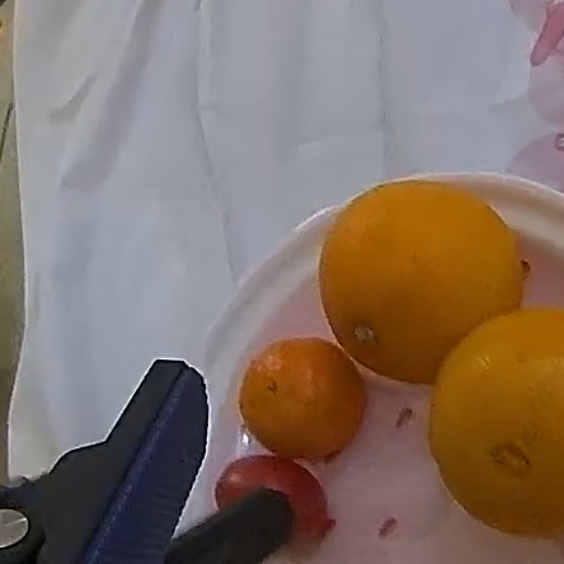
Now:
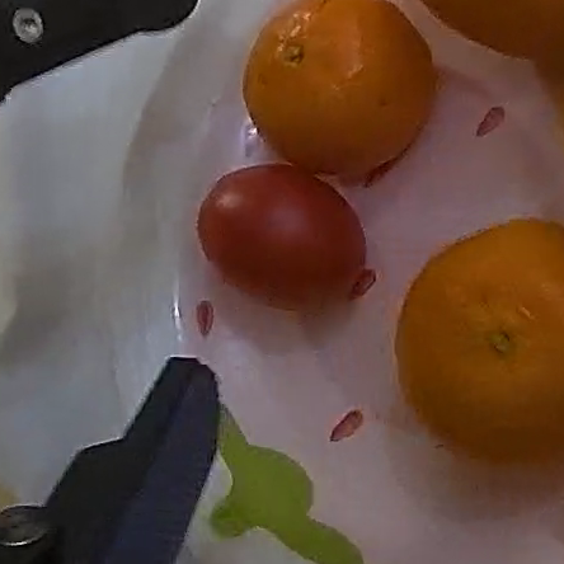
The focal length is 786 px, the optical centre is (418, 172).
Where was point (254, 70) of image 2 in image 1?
[245, 397]
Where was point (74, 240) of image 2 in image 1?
hidden
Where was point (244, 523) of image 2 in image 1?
out of view
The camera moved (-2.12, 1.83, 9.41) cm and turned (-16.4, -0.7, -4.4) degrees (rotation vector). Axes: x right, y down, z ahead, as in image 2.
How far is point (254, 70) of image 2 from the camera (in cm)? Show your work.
Match in image 1: (245, 397)
Lens distortion: too large to triangulate
Estimated depth ~ 17.2 cm
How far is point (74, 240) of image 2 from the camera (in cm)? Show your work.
Match in image 1: hidden, so can't triangulate
Estimated depth ~ 21.9 cm
